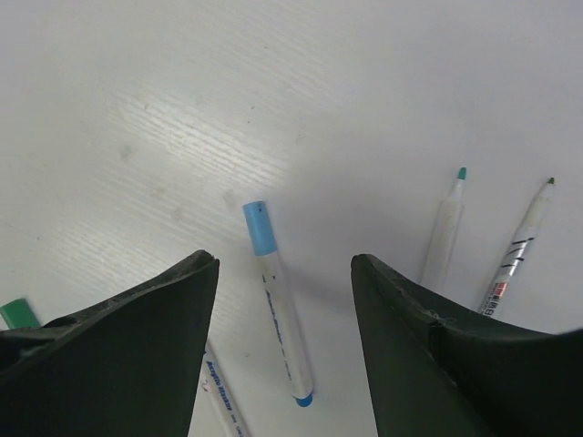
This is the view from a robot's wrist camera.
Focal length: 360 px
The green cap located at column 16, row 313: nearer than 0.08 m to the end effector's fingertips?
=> nope
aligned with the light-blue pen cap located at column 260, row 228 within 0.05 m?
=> yep
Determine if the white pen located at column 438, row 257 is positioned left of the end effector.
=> nope
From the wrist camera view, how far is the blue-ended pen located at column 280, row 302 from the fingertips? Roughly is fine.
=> around 0.06 m
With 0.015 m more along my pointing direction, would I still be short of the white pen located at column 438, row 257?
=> yep
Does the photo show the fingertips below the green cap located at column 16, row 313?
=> nope
